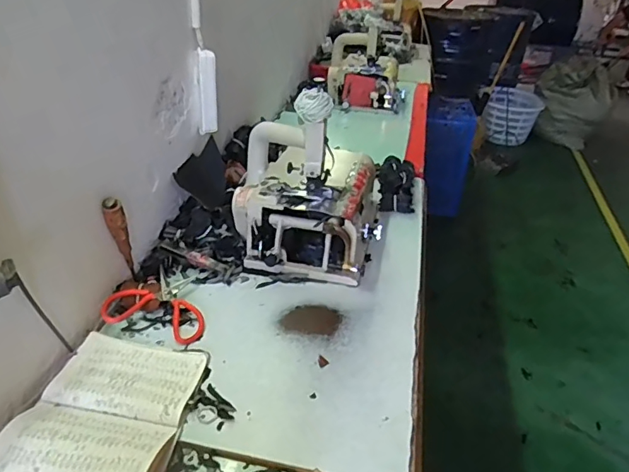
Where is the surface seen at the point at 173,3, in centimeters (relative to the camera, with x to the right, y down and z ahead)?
(-27.3, -44.8, 96.1)

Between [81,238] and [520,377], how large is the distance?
5.056 feet

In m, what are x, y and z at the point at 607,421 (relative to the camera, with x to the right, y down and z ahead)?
(0.935, 0.593, 1.659)

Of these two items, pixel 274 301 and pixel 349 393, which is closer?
pixel 349 393

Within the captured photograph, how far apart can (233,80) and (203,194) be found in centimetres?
51.3

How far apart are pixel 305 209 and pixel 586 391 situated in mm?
1361

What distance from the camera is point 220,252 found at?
1.027 meters

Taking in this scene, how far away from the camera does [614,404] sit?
5.679 feet

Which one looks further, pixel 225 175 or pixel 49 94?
pixel 225 175

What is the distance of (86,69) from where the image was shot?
0.752 metres

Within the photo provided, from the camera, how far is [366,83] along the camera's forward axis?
1.855m

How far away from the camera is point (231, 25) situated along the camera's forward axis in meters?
1.397

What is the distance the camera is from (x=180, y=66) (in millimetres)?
1021

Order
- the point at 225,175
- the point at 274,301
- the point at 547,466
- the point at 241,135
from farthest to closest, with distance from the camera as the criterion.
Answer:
the point at 547,466 → the point at 241,135 → the point at 225,175 → the point at 274,301

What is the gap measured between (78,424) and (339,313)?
0.460 meters

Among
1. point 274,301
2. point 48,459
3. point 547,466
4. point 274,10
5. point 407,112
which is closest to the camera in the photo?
point 48,459

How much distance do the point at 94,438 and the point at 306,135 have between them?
23.88 inches

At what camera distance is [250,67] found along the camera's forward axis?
1.490 metres

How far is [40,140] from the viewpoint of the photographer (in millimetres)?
667

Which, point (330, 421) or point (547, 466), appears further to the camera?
point (547, 466)

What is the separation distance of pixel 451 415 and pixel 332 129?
3.383 feet

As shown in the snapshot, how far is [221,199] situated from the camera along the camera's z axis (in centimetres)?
111.7

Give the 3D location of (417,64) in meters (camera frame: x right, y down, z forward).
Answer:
(0.548, -0.915, 2.712)
